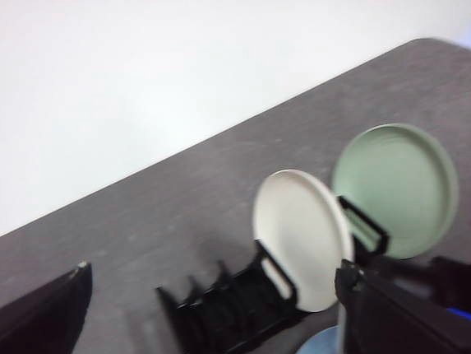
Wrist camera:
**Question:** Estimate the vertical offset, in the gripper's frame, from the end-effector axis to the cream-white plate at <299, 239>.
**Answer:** 18.3 centimetres down.

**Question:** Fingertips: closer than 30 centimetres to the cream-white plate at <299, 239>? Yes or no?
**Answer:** No.

